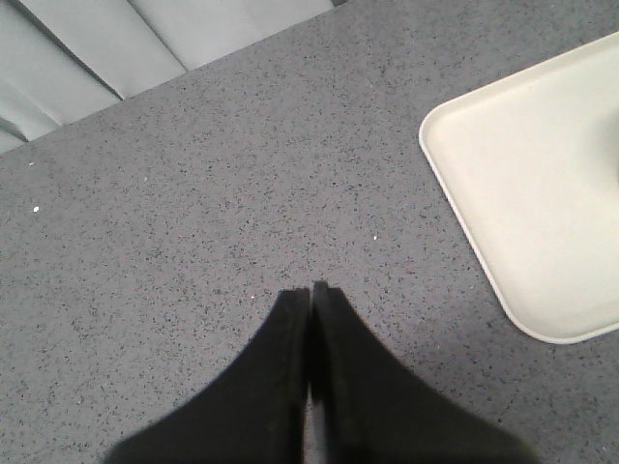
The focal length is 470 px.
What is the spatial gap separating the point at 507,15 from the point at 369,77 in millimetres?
143

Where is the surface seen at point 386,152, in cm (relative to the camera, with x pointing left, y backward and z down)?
(-6.9, -43.2, -5.3)

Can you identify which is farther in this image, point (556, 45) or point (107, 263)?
point (107, 263)

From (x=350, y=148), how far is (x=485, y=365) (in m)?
0.221

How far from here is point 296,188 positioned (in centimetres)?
44.4

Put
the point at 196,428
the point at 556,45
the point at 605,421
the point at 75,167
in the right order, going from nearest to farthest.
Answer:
1. the point at 196,428
2. the point at 605,421
3. the point at 556,45
4. the point at 75,167

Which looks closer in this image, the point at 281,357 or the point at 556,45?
the point at 281,357

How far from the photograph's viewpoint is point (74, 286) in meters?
0.470

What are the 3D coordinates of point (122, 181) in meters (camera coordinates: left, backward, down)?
(0.206, -0.524, -0.032)

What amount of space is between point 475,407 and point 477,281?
8.6 cm

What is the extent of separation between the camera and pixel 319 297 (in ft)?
0.373

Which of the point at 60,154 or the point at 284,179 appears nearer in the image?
the point at 284,179

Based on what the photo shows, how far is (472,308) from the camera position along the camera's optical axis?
13.38 inches

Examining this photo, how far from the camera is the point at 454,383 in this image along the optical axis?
32.0cm

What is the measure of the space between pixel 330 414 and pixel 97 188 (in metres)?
0.517

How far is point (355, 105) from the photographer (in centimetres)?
47.1

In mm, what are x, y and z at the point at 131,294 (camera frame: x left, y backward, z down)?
(166, -443, 78)

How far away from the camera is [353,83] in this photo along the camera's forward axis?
0.487 metres

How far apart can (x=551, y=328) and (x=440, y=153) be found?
0.165m

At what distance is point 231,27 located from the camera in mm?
551

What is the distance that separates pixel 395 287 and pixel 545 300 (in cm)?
10.3

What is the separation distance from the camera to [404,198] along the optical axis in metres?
0.402

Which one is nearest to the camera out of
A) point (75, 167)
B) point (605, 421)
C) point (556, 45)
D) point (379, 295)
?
point (605, 421)
